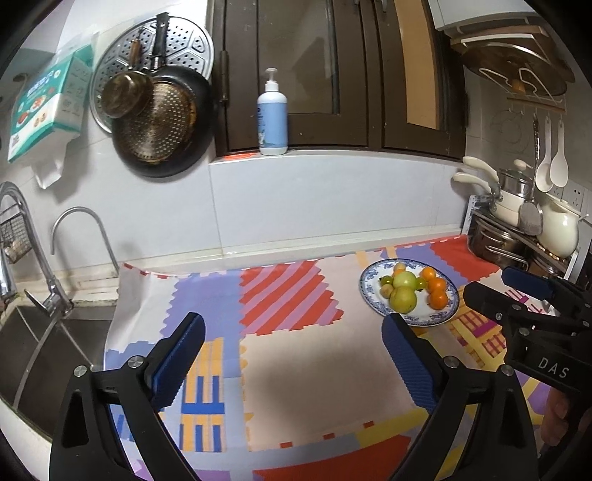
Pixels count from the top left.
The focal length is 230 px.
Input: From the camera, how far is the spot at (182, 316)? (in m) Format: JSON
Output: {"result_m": 0.376}
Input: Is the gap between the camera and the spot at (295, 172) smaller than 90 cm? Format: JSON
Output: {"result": true}
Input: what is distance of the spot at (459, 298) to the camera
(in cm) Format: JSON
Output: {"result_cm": 35.6}
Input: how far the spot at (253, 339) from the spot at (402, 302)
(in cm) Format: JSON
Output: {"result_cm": 25.2}
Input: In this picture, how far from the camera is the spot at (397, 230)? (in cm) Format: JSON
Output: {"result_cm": 54.7}
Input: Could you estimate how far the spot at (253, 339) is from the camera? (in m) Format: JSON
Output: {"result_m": 0.333}
